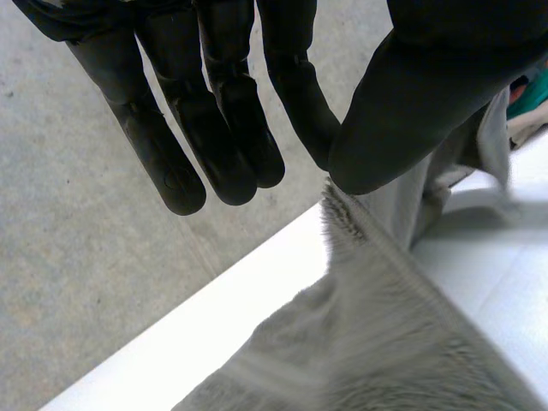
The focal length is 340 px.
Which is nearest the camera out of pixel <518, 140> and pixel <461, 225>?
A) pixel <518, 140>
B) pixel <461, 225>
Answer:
B) pixel <461, 225>
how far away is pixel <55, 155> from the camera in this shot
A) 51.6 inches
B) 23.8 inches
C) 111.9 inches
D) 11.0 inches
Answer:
B) 23.8 inches
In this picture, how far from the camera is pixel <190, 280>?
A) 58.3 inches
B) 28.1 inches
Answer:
B) 28.1 inches
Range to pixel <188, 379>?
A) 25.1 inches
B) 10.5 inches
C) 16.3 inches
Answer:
C) 16.3 inches
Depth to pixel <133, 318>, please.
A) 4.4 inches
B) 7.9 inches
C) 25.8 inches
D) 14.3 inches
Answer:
C) 25.8 inches
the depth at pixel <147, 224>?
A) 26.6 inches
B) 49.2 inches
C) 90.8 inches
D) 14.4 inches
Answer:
A) 26.6 inches
